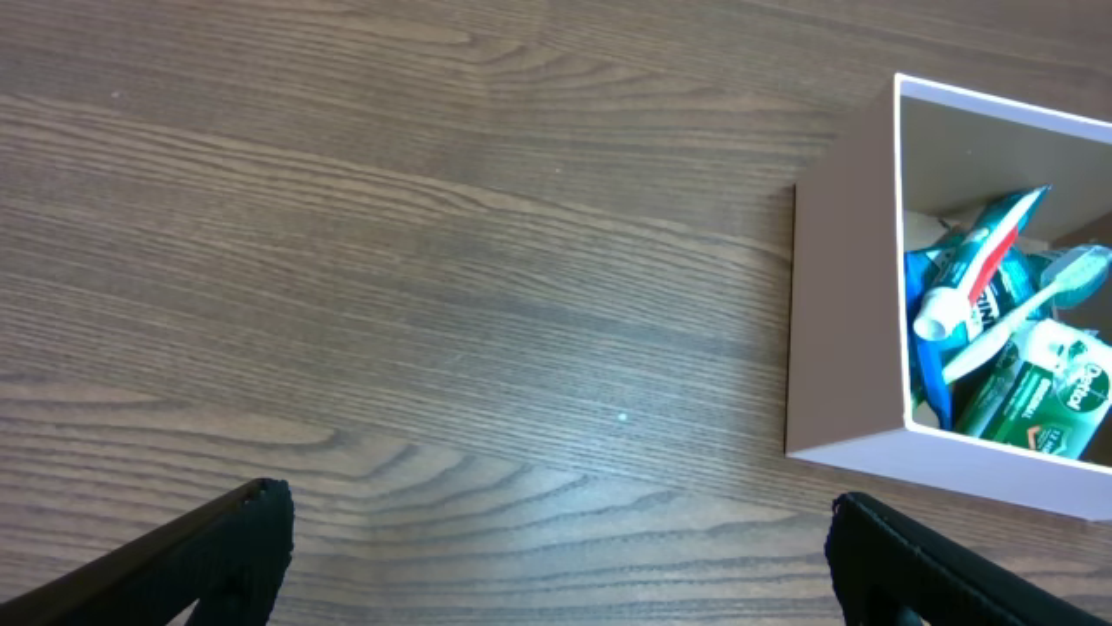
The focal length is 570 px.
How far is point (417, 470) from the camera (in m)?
0.293
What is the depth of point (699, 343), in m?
0.334
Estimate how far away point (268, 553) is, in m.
0.088
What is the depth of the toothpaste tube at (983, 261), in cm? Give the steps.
Real span: about 2.4 cm
Edge pixels: (959, 245), (997, 270)
Span in the image = sqrt((997 - 959)^2 + (270 - 245)^2) = 45 px
Distance from the camera = focal length * real span / span in the image = 570 * 2.4 / 45 = 30.4 cm
